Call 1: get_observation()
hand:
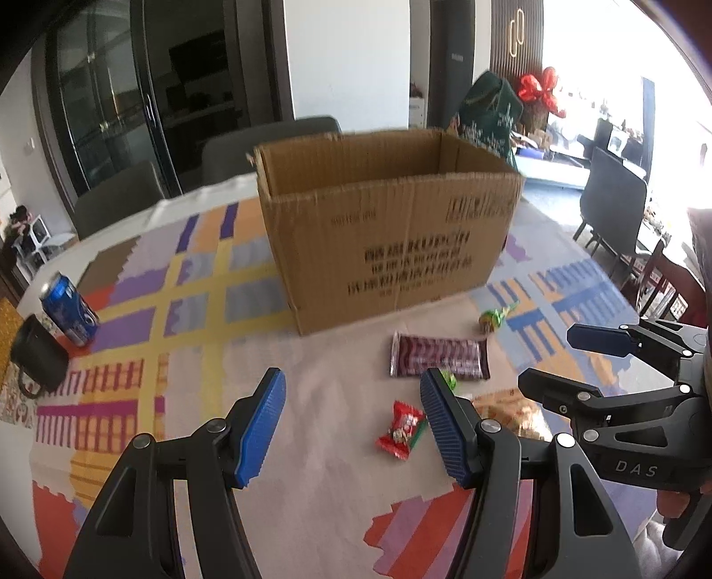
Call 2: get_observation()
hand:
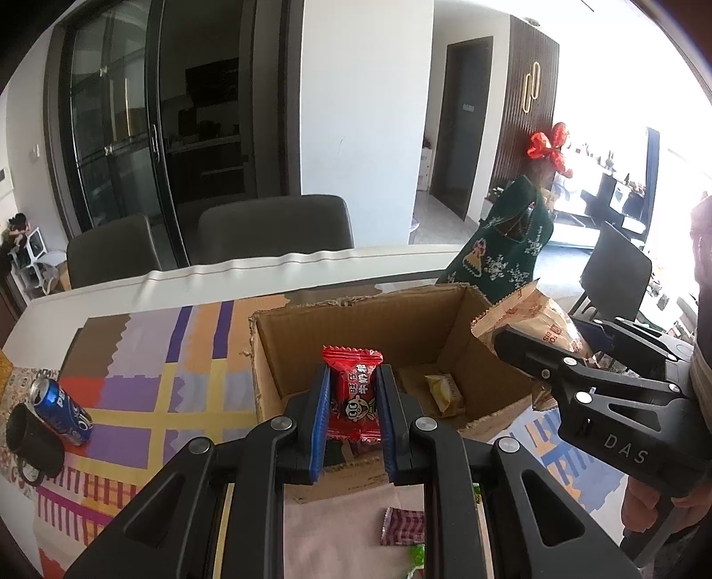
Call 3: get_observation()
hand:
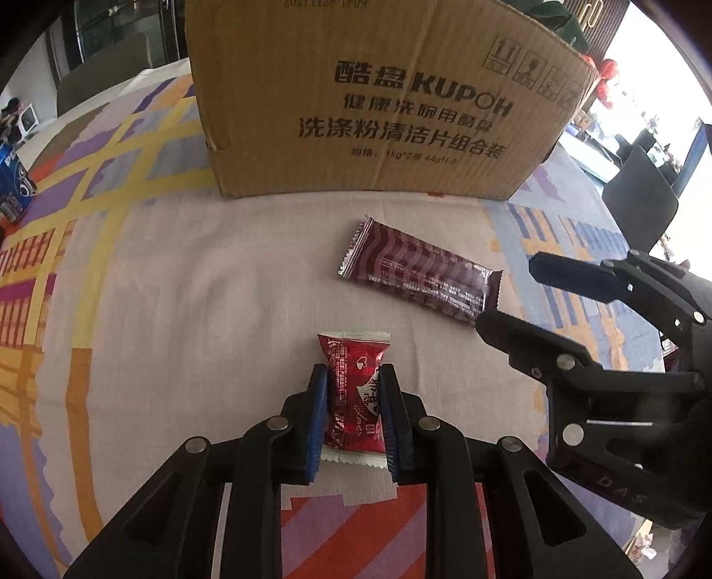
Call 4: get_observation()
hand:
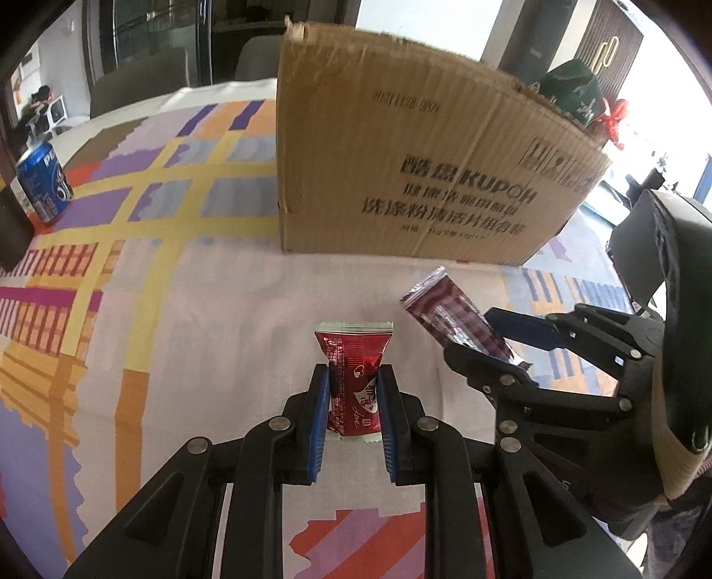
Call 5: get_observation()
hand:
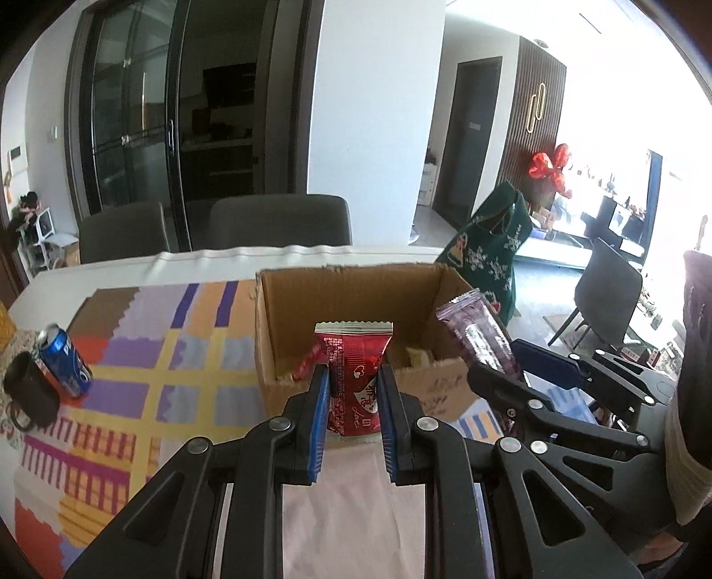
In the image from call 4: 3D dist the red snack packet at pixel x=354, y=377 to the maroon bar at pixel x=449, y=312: 7.8 cm
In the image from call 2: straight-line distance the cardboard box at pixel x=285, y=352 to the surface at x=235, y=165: 315.1 cm
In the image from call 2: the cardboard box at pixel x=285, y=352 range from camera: 27.0 cm
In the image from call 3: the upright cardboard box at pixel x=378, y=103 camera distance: 10.9 cm
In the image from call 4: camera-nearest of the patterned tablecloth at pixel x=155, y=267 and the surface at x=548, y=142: the surface at x=548, y=142
